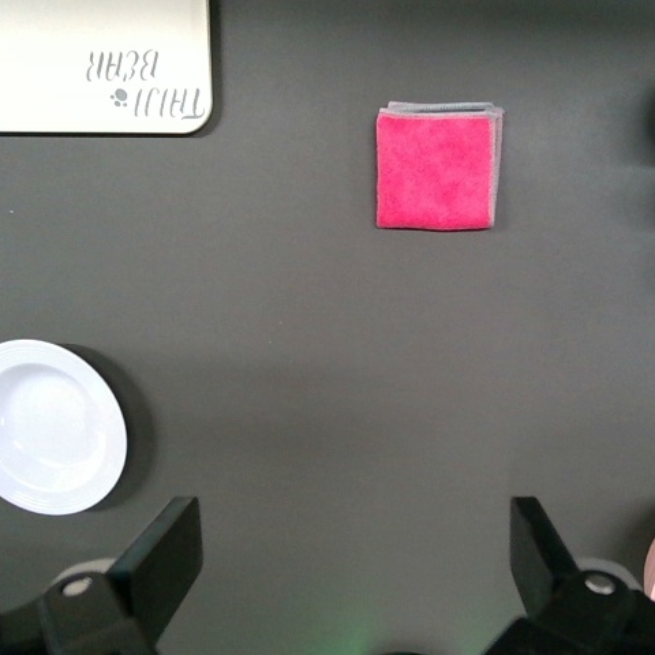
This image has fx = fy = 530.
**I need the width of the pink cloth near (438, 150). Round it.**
5 inches

